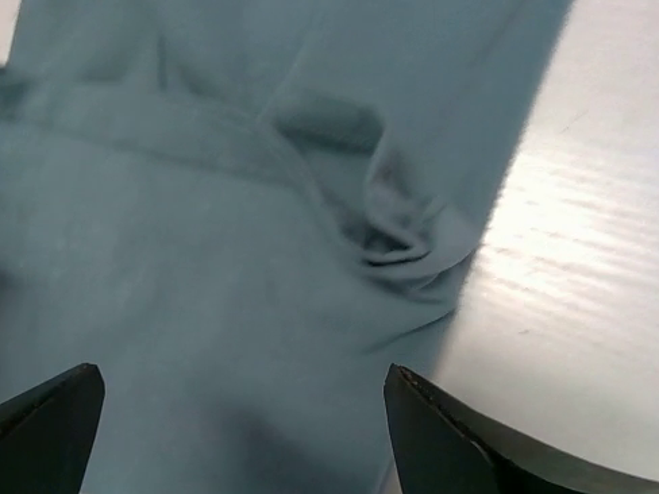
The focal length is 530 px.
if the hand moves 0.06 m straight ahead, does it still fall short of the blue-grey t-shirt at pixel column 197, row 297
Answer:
Yes
